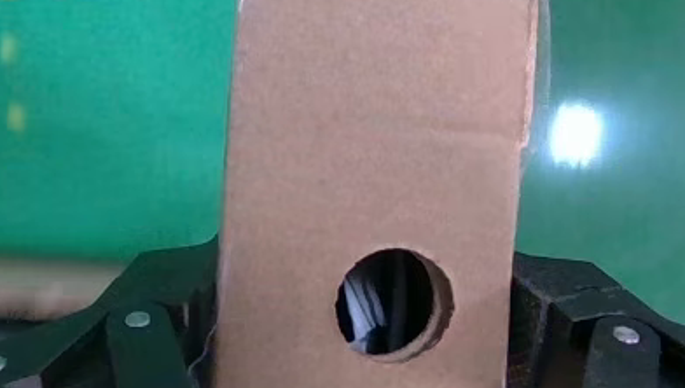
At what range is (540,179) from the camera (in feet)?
2.363

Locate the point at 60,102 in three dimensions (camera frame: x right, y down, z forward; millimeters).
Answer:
(-215, -70, 571)

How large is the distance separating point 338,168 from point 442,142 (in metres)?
0.018

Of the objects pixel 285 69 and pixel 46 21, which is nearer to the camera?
pixel 285 69

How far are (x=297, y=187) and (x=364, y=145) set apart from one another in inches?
0.52

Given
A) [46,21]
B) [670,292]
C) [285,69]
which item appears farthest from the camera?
[670,292]

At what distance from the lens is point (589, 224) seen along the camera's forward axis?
0.745m

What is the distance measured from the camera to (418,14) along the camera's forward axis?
0.130 meters

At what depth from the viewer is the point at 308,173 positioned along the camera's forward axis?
0.127m

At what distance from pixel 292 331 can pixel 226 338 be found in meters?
0.011

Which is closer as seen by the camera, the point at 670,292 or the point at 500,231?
the point at 500,231

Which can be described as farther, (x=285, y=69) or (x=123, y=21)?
(x=123, y=21)

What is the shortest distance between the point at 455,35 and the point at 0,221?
50.4 cm

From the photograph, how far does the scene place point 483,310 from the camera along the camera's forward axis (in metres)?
0.131

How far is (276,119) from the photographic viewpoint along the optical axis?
127 mm

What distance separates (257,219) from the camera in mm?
126

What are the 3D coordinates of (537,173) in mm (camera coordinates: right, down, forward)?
(180, -18, 719)

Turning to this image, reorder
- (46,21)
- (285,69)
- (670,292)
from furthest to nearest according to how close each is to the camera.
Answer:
(670,292)
(46,21)
(285,69)

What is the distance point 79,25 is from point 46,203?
139 mm

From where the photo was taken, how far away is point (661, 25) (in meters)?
0.769

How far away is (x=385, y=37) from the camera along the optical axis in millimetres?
129

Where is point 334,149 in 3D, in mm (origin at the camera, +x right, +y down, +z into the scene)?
(-1, -7, 128)
